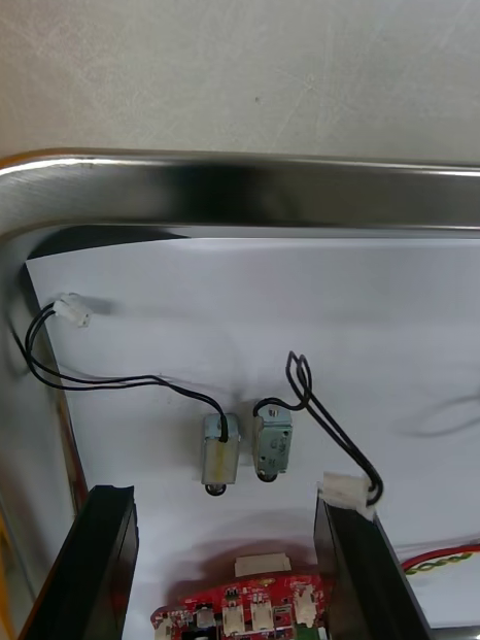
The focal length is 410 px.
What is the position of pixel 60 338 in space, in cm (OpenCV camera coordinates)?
(-4.8, 0.5, 10.8)

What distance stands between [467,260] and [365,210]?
56 mm

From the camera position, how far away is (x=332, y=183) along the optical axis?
69mm

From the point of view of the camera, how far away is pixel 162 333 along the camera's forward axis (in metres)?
0.111

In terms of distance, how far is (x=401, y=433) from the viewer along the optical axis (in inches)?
5.55

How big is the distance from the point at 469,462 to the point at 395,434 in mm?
36

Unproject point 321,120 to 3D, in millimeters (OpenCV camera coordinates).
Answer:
(19, -46, 92)

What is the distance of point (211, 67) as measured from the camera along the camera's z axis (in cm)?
8.5

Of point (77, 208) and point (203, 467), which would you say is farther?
point (203, 467)

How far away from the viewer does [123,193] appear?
0.219 feet

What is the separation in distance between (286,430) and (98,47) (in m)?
0.107

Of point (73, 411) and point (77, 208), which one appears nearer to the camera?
point (77, 208)

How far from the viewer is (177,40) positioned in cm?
8.2

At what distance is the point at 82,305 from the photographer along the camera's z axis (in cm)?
10.4

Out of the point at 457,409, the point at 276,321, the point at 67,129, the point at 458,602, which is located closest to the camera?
the point at 67,129

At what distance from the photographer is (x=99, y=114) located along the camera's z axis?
87 millimetres

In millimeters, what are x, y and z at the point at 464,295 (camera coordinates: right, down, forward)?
(64, -7, 117)

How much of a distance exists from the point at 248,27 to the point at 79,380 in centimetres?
9.8

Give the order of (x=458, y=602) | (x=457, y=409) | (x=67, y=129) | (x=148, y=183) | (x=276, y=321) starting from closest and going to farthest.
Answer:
(x=148, y=183) → (x=67, y=129) → (x=276, y=321) → (x=457, y=409) → (x=458, y=602)

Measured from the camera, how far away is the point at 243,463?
0.139m

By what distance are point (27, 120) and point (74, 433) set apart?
0.289ft

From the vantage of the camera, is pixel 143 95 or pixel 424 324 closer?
pixel 143 95

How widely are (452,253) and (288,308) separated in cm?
4.7
